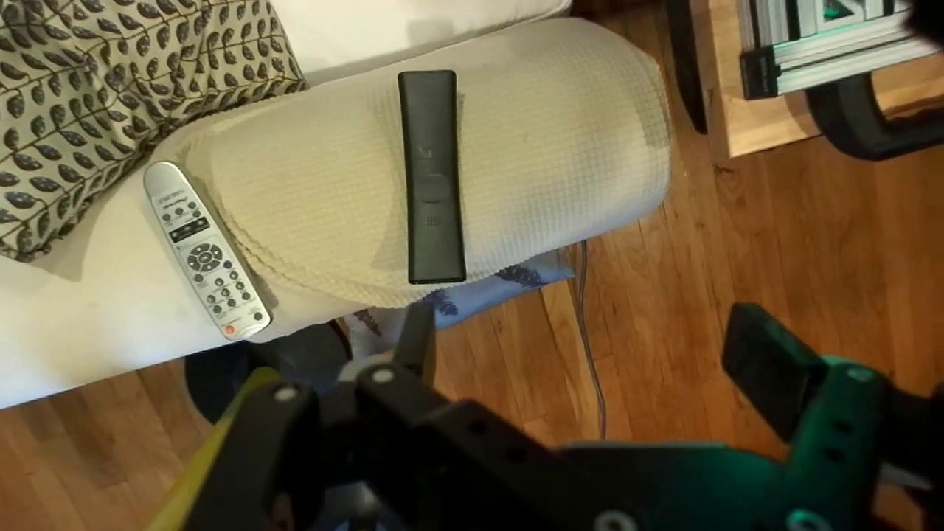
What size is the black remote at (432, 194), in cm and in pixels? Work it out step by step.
Physical span: about 18.7 cm
Edge pixels: (426, 71), (437, 282)
Span in pixels = sqrt((437 - 426)^2 + (282 - 71)^2) = 211 px
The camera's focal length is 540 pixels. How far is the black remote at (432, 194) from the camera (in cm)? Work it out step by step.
Depth = focal length * physical span / span in pixels = 540 * 18.7 / 211 = 47.9 cm
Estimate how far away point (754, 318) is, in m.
0.145
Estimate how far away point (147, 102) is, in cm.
55.2
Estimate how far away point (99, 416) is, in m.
1.187
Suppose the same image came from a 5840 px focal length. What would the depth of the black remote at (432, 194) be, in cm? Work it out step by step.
Depth = focal length * physical span / span in pixels = 5840 * 18.7 / 211 = 517.6 cm
